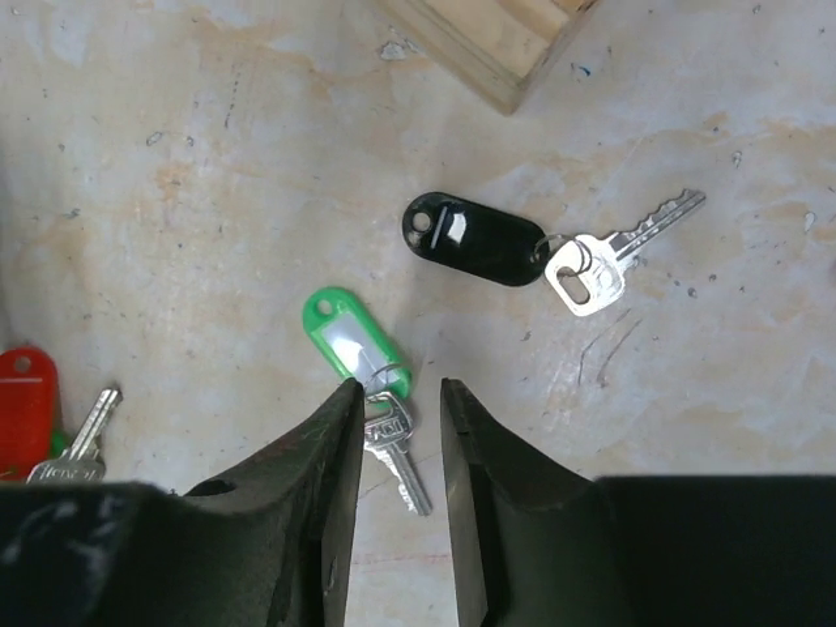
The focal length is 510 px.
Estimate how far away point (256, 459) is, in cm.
8.8
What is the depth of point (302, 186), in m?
0.171
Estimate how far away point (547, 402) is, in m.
0.179
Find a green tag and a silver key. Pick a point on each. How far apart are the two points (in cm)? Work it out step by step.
Green tag: at (337, 323), depth ≈ 17.9 cm
Silver key: at (598, 261), depth ≈ 16.5 cm
Gap in the image plane ≈ 8.9 cm
Depth gap = 17.9 - 16.5 = 1.4 cm
Distance = √(gap in the image plane² + depth gap²) = √(8.9² + 1.4²) = 9.0 cm
